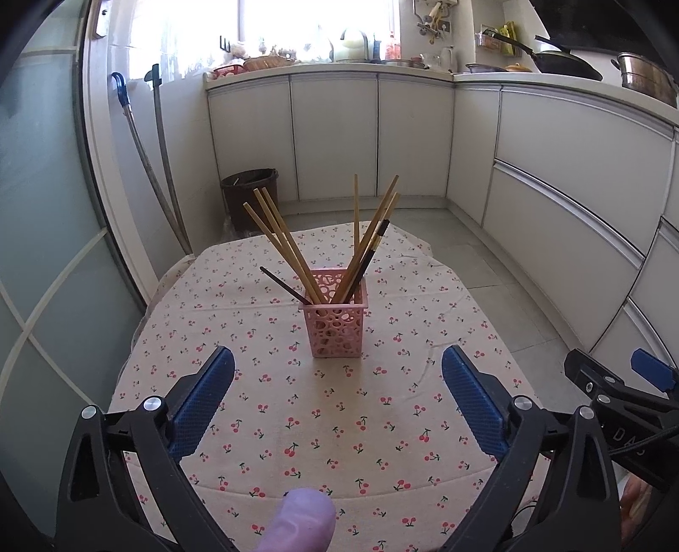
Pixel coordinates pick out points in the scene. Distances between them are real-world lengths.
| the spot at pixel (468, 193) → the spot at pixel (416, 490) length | 125.2 cm |
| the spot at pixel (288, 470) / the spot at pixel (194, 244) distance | 94.1 cm |
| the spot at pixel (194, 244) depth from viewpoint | 92.8 cm |
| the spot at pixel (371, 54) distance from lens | 118.1 cm |
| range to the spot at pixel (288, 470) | 22.5 cm |
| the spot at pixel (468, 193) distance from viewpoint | 112.9 cm |
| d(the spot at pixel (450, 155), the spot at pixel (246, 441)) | 146.9 cm |
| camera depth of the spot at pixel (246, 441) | 25.2 cm |
